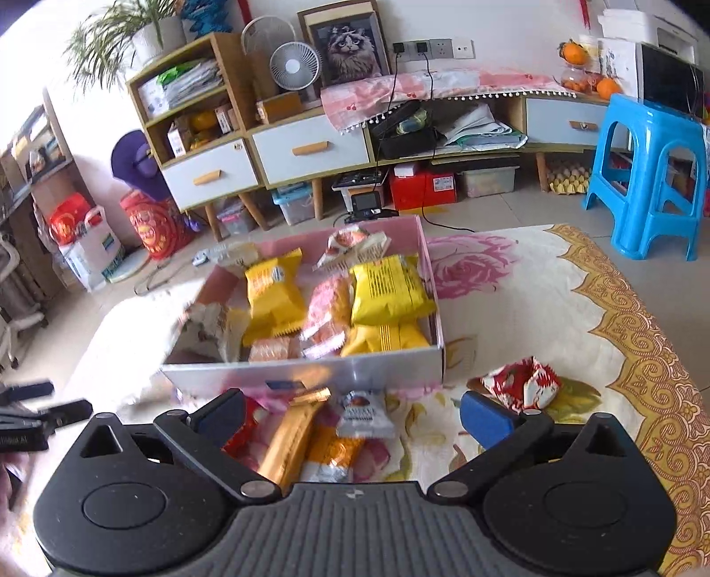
1. From the camera, how far is the red-and-white packet at (521, 384) in mm?
About 209 mm.
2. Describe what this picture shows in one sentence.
A black gripper is held over a table with a flowered cloth, where wrapped snacks lie in and around an open box, with cabinets, fans and a blue stool in the room behind.
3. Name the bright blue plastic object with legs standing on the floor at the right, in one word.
Stool
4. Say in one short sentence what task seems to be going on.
Wrapped snacks seem to be being sorted into or out of a box.
5. Of the gold bar at (293, 436) and the spot at (400, 112), which one is farther from the camera?
The spot at (400, 112).
6. Tell me how far into the scene the grey packet at (366, 412) sits, measured from the camera. In mm, please.
About 221 mm.
